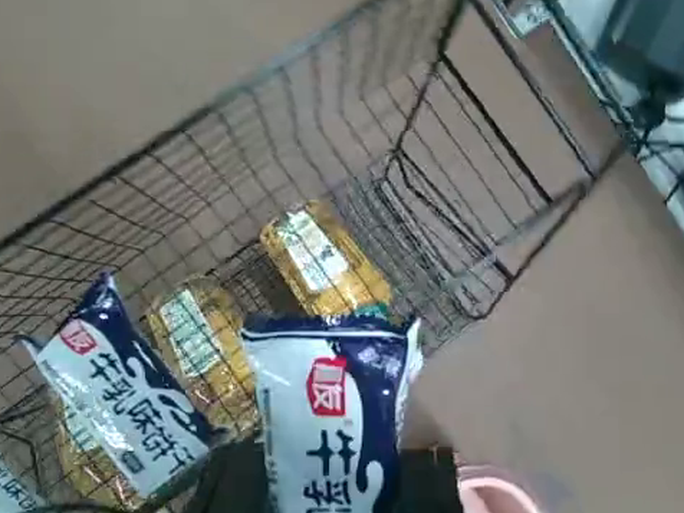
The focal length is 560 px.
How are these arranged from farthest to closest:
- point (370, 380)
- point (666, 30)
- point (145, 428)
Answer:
point (666, 30)
point (145, 428)
point (370, 380)

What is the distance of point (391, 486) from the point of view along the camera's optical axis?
0.117 meters

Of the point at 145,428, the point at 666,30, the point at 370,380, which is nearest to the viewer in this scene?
the point at 370,380

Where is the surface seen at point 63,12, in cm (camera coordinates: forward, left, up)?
(63.0, 29.7, 26.1)

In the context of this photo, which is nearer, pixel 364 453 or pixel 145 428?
pixel 364 453

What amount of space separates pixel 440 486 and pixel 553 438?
0.574m

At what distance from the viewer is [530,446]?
24.16 inches

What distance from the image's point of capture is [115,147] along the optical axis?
621 mm

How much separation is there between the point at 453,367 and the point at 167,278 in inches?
12.99

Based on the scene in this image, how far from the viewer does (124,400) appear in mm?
239

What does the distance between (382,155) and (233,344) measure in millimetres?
314

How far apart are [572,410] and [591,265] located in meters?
0.171

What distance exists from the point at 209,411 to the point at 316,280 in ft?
0.374

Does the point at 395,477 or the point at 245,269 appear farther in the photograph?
the point at 245,269

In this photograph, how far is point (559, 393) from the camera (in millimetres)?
620

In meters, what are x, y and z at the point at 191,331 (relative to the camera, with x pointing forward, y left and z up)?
(0.403, 0.107, -0.054)

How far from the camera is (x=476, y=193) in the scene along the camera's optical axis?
63.3 centimetres

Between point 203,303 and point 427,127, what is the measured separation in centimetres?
34.6

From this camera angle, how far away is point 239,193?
0.621 m

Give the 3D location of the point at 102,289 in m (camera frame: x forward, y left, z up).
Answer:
(0.250, 0.105, -0.015)

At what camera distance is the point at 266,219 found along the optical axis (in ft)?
2.036

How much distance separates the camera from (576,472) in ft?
2.012

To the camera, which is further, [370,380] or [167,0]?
[167,0]
